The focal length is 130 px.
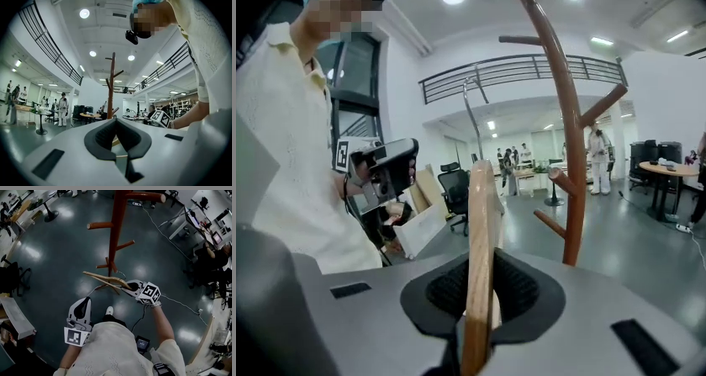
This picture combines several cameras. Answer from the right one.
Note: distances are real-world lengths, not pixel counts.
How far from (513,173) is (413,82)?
4.00 meters

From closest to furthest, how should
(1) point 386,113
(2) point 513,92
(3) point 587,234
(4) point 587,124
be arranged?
1. (4) point 587,124
2. (3) point 587,234
3. (1) point 386,113
4. (2) point 513,92

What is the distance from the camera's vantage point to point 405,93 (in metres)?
2.52

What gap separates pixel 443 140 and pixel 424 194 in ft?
8.66

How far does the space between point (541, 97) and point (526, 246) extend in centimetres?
329.9

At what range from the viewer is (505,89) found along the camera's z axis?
2566 millimetres

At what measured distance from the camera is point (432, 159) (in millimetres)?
3627

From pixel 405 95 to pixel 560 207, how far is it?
13.995ft

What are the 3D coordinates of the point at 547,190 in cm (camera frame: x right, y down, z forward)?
(217.5, 7.8, 322.5)

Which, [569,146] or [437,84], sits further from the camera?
[437,84]

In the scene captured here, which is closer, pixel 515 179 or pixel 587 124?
pixel 587 124

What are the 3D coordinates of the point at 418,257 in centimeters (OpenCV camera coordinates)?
(-77.0, 100.1, 166.9)

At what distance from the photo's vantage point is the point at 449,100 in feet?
9.77

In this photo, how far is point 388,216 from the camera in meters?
1.86

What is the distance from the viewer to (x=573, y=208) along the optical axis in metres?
0.18

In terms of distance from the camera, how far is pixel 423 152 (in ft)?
10.53

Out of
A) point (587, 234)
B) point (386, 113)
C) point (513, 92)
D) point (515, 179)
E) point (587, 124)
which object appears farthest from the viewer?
point (515, 179)

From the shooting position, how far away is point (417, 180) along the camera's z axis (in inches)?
106.09

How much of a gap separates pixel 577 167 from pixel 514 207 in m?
2.79

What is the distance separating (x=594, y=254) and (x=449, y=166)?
2556 mm

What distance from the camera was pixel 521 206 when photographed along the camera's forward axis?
107.17 inches

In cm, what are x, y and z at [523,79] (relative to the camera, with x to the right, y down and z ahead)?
(127.9, -284.7, 251.1)

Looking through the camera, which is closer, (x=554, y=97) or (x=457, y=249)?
(x=457, y=249)
